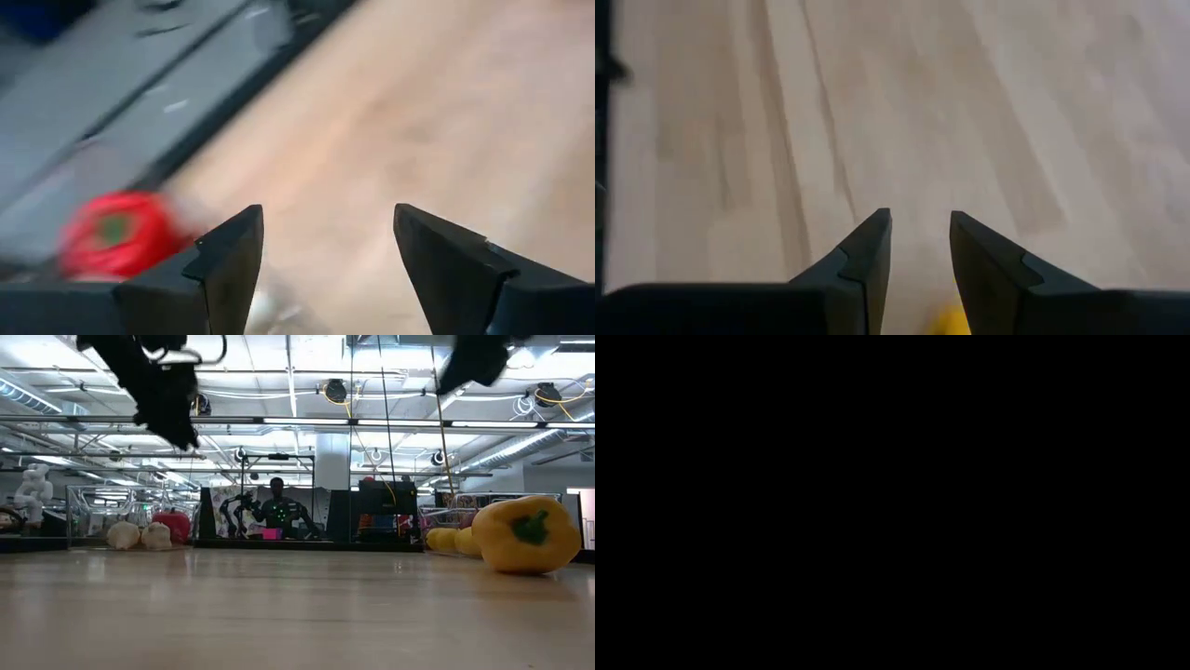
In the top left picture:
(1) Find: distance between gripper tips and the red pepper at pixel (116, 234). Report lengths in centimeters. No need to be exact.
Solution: 20 cm
